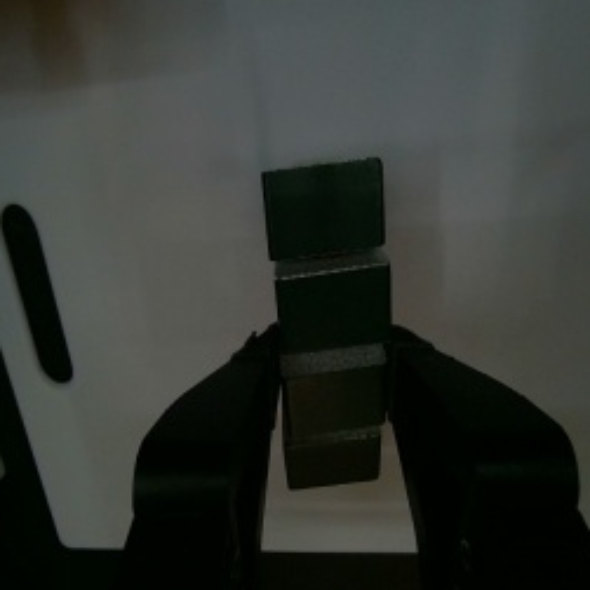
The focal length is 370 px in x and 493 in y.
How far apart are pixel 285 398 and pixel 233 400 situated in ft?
0.110

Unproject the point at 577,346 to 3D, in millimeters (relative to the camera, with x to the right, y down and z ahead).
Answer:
(142, 19, 181)

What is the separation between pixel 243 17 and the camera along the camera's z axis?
158mm

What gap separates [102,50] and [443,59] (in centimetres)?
15.2

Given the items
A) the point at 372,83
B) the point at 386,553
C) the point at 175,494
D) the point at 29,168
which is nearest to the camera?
the point at 175,494

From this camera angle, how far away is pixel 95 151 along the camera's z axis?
0.602 ft

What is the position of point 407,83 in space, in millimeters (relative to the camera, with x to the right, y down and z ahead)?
(49, -68, 158)

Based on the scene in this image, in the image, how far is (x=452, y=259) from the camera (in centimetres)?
17.7

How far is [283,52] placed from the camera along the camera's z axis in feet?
0.526

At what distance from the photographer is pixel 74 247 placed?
7.87 inches

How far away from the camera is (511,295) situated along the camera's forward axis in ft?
0.585

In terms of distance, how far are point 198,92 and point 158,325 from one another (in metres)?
0.097

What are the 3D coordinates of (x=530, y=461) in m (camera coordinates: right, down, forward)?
(0.045, 0.024, 0.069)

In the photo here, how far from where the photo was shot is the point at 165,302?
20.3cm

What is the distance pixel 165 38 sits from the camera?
16.4 cm

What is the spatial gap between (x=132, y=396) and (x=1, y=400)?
8.7 cm

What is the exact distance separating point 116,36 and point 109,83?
1.6 centimetres

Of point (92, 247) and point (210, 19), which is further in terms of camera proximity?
point (92, 247)

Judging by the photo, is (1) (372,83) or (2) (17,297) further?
(2) (17,297)

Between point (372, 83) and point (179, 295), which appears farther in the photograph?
point (179, 295)

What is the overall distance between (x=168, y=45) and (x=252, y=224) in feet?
0.232

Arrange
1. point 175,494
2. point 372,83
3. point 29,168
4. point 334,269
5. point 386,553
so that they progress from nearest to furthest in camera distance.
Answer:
point 175,494, point 334,269, point 372,83, point 29,168, point 386,553

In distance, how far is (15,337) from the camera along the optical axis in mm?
221
